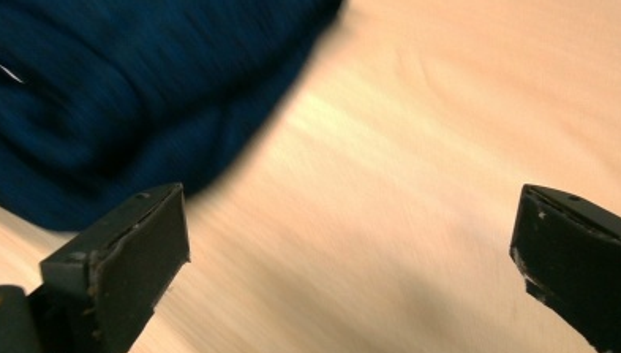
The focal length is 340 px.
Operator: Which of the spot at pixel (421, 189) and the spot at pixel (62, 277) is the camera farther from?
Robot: spot at pixel (421, 189)
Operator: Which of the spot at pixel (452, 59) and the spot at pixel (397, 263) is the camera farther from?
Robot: spot at pixel (452, 59)
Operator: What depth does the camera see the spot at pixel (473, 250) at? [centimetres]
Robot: 13.4
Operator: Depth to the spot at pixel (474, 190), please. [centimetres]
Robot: 14.5
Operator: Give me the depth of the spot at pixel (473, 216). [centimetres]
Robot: 14.0
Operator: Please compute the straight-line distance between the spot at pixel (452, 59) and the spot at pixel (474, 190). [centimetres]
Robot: 7.4
